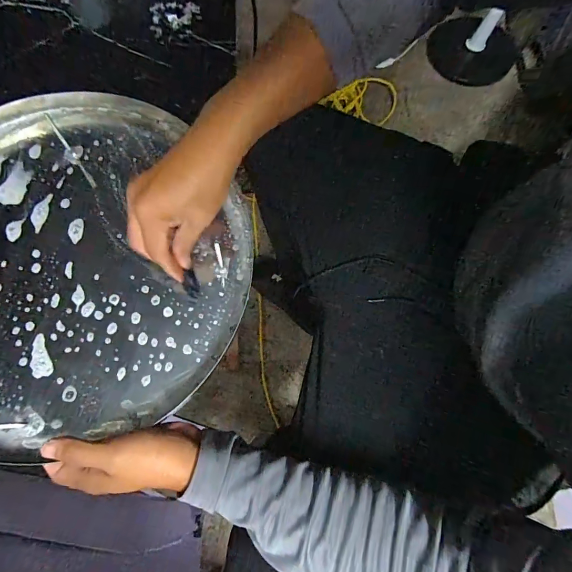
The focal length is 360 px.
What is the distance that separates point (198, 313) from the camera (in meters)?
0.366

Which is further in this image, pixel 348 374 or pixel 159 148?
pixel 348 374

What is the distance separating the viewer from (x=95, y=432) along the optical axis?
0.315 m

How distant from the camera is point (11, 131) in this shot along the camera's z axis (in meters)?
0.400

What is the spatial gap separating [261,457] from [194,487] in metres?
0.064

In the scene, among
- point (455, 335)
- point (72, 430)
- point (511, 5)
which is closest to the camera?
point (511, 5)

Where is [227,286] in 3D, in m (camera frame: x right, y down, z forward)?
(-0.066, 0.002, 0.379)

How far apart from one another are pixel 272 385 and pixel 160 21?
0.770m

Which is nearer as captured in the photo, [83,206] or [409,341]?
[83,206]

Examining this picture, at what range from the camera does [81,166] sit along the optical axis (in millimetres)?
403

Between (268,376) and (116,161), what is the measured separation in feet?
2.192

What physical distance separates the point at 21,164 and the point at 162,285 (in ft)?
0.752

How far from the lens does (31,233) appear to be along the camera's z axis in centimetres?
36.9

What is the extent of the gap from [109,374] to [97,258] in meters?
0.128

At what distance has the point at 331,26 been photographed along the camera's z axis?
0.307 metres

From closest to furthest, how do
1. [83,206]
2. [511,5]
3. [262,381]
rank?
[511,5] → [83,206] → [262,381]

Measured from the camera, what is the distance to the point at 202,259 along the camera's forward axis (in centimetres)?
38.5

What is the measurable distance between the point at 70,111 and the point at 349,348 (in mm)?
454

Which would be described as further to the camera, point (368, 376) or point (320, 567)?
point (368, 376)

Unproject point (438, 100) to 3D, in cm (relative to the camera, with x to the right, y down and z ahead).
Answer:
(12.5, -15.6, 33.4)

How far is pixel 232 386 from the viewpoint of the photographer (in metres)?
0.907

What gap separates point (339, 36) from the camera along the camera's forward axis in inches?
12.26

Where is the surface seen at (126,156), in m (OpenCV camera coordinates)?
(-0.193, -0.153, 0.414)
